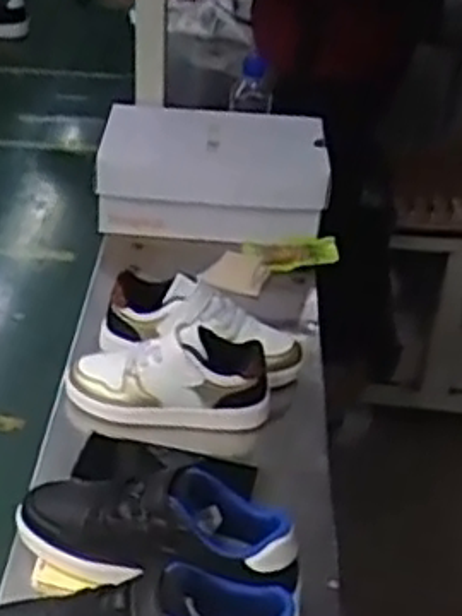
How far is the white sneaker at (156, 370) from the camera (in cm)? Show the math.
Edges: (68, 373), (270, 386)
Real span across the view: about 19.6 cm
Span in pixels = sqrt((270 - 68)^2 + (386 - 373)^2) = 202 px
Focal length: about 970 px
Depth = focal length * real span / span in pixels = 970 * 19.6 / 202 = 94.1 cm
